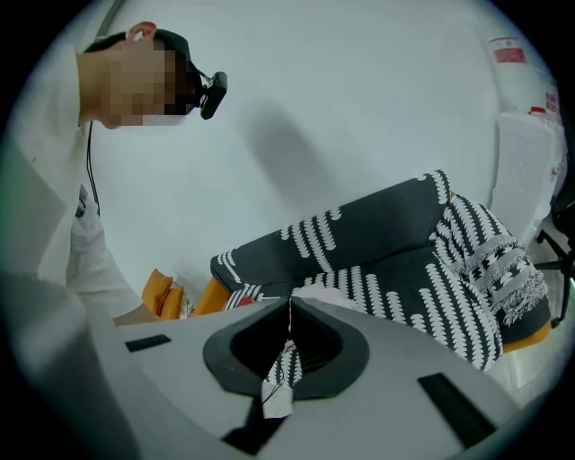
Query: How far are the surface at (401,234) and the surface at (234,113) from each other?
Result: That's roughly 827 millimetres.
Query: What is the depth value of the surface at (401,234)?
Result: The camera is 482 millimetres from the surface at (401,234).
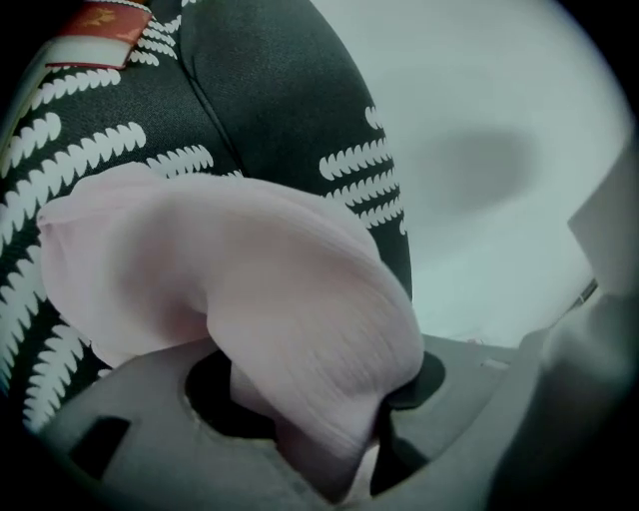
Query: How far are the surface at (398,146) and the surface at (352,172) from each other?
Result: That's roughly 142 millimetres.
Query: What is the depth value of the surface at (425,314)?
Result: The camera is 670 millimetres from the surface at (425,314).
